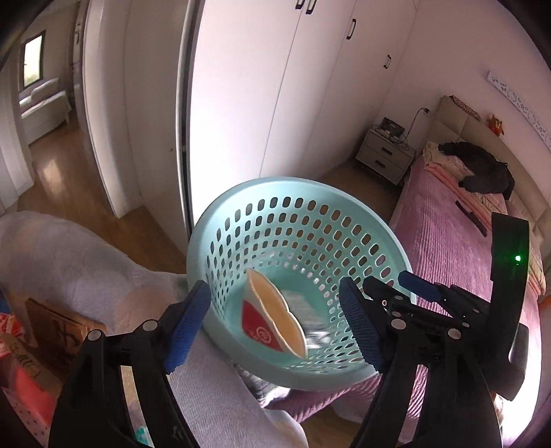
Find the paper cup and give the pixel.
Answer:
(276, 317)

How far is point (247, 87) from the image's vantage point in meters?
0.494

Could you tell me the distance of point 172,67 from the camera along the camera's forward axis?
1.058 ft

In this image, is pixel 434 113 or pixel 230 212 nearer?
pixel 230 212

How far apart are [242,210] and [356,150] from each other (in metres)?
2.033

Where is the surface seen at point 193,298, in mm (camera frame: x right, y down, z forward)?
(-39, 33, 91)

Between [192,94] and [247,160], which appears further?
[247,160]

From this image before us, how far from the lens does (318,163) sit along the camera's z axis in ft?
4.441

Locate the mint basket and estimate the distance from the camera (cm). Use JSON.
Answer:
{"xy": [220, 221], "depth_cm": 21.4}

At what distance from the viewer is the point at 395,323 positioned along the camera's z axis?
0.223 ft

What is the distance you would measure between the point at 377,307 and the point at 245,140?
66.6 centimetres

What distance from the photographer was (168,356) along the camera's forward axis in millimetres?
58

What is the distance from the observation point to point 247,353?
12.0 cm

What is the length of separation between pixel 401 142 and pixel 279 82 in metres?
1.654

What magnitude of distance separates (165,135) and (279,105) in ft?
1.334

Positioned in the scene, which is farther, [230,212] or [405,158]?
[405,158]

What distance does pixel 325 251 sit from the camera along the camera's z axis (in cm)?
33.1

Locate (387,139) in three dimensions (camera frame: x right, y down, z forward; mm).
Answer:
(1014, -800, 1606)

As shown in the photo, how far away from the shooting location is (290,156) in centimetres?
98.2
